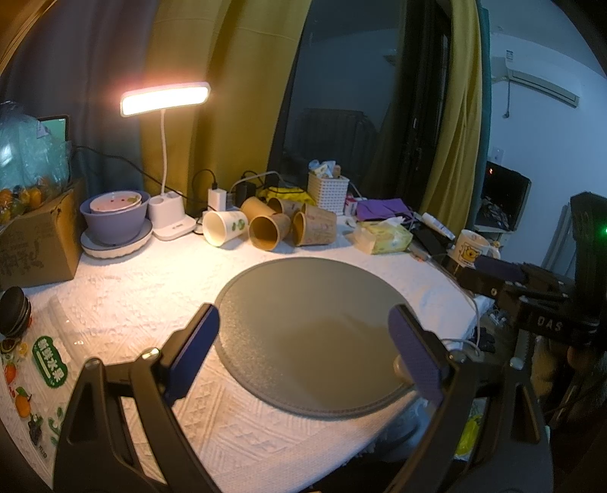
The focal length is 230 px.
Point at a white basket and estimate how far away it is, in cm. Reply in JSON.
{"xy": [329, 192], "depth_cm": 66.5}
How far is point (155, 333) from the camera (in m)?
0.24
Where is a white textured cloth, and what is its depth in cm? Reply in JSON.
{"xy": [125, 305], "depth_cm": 25.6}
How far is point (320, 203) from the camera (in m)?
0.67
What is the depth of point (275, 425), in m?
0.17
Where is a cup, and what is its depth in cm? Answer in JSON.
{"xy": [222, 226], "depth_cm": 45.2}
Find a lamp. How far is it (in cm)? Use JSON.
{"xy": [169, 220], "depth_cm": 46.8}
